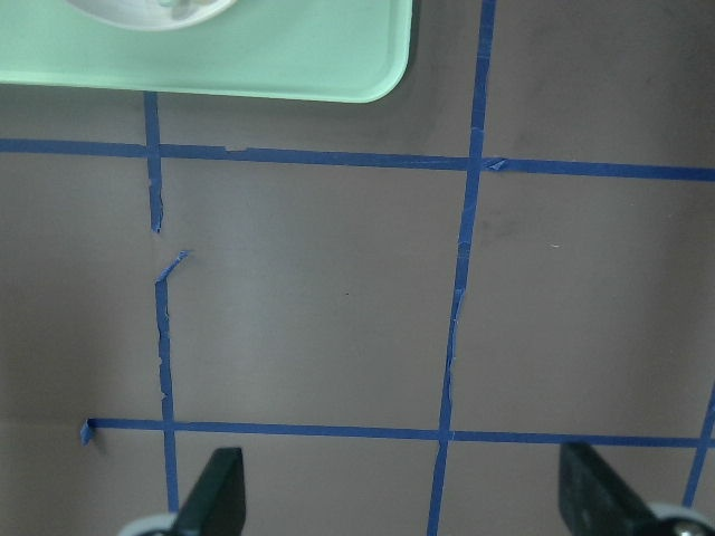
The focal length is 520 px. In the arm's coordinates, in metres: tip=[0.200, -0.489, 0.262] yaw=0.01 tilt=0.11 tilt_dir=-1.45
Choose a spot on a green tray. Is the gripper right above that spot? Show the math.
Green tray: at (341, 50)
Going straight down, the gripper lands at: (372, 271)
Offset right in the image ≈ -0.018 m
Offset up in the image ≈ 0.166 m
Image right, in the arm's axes = (cos(yaw), sin(yaw)) = (cos(0.01), sin(0.01)) = (1.000, 0.010)
Image up, in the arm's axes = (-sin(yaw), cos(yaw)) = (-0.010, 1.000)
Move = offset right × image right + offset up × image up = -0.018 × (1.000, 0.010) + 0.166 × (-0.010, 1.000) = (-0.020, 0.166) m
New position = tip + move = (0.200, -0.489) + (-0.020, 0.166) = (0.180, -0.323) m
Distance to move = √((-0.020)² + 0.166²) = 0.167 m
Lined up (within 0.02 m)? 0.167 ≥ 0.02, so no
